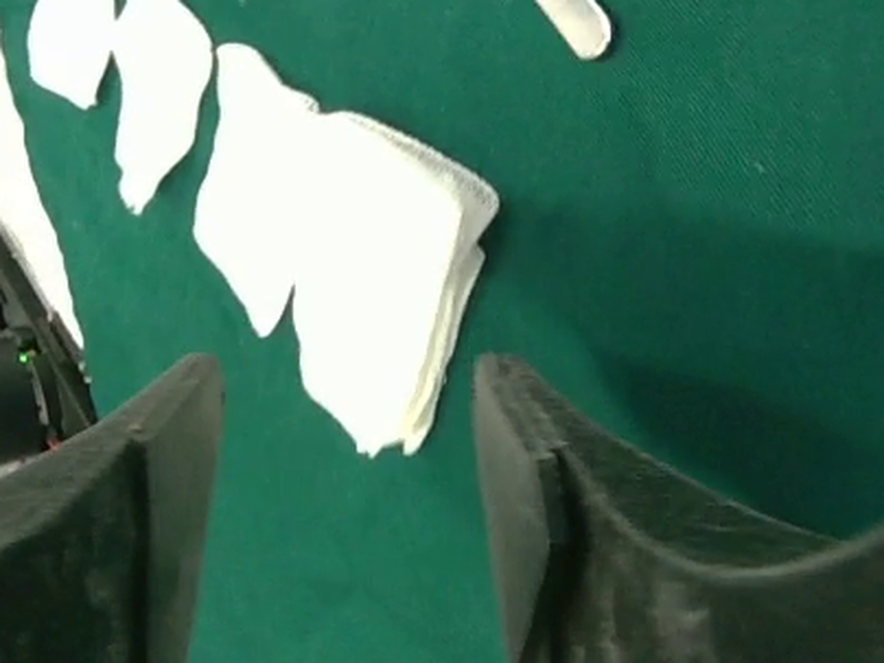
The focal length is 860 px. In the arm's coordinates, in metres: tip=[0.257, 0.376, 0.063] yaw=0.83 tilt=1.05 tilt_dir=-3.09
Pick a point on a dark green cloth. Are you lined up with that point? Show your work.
Dark green cloth: pixel (784, 243)
Spot straight below the gripper: (514, 323)
Gap right in the picture ≈ 0.054 m
Gap up in the picture ≈ 0.026 m
Picture right, in the arm's axes = (cos(yaw), sin(yaw)) = (cos(0.83), sin(0.83)) = (0.675, 0.738)
Picture up, in the arm's axes = (-sin(yaw), cos(yaw)) = (-0.738, 0.675)
Move = gap right · picture right + gap up · picture up = 0.054 · (0.675, 0.738) + 0.026 · (-0.738, 0.675) = (0.017, 0.057) m
Goal = tip + move = (0.257, 0.376) + (0.017, 0.057) = (0.274, 0.433) m
Distance to move = √(0.017² + 0.057²) = 0.059 m
Lined up (within 0.02 m)? 0.059 ≥ 0.02, so no
